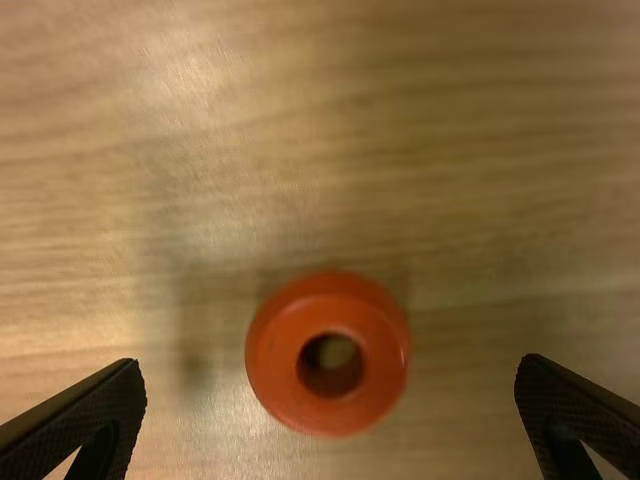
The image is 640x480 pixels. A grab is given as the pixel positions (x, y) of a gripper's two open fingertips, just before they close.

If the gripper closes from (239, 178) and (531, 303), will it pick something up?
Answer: No

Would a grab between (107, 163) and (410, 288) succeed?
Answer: No

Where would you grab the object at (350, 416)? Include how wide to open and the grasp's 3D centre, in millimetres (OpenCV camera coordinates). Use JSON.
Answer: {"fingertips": [[212, 347], [439, 329]], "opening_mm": 63, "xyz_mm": [1, 28, 107]}

